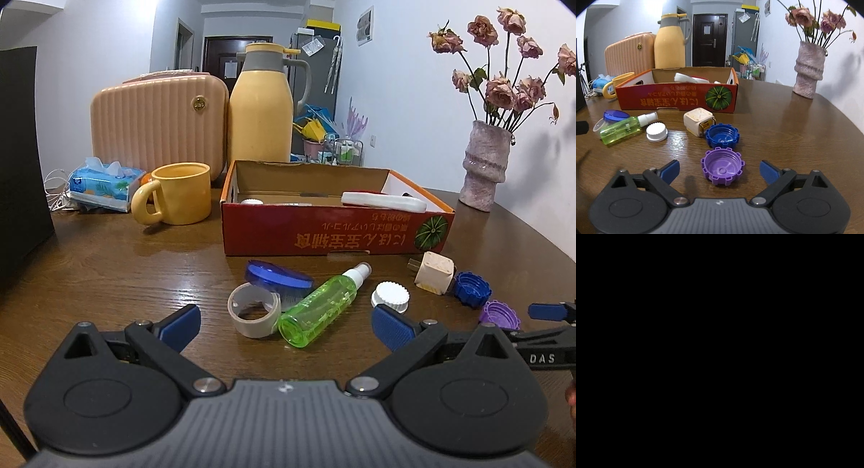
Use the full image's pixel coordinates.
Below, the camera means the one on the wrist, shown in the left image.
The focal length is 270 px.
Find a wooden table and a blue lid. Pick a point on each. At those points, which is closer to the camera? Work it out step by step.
Wooden table: pixel (144, 274), depth ≈ 28.0 cm
Blue lid: pixel (277, 276), depth ≈ 22.9 cm
Comparison: 22.9 < 28.0
Answer: blue lid
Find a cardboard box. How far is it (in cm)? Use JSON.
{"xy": [335, 234], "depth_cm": 32.6}
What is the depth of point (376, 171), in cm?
52.5
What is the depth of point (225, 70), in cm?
385.6
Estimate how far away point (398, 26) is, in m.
1.219
